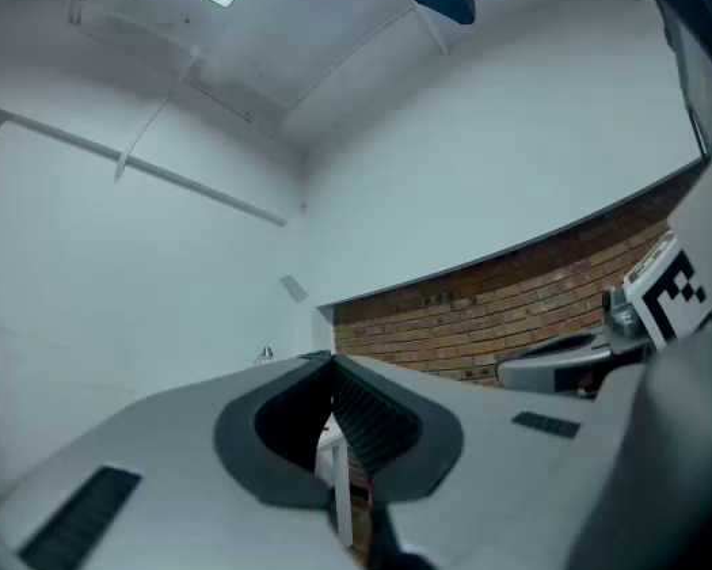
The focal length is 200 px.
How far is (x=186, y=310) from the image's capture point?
0.87m

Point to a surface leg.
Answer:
(341, 486)

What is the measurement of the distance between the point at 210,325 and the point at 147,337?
0.34m

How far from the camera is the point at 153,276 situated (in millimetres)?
749

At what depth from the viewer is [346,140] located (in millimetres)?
1545

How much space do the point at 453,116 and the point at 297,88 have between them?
1.39 meters

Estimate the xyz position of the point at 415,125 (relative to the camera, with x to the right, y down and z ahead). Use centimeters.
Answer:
(43.4, -105.6, 112.7)

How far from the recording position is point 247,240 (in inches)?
49.95

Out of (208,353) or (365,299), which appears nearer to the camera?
(208,353)

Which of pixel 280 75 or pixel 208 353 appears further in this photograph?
pixel 280 75

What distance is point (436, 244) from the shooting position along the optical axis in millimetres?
994

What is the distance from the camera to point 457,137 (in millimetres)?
952

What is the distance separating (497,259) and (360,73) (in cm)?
175.5

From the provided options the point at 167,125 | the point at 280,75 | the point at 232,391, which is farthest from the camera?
the point at 280,75

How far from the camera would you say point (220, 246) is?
3.591ft

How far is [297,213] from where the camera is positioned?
5.202ft

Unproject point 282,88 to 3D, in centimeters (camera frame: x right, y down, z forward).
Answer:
(-61.9, -176.2, 127.4)

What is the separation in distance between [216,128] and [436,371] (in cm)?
223.8
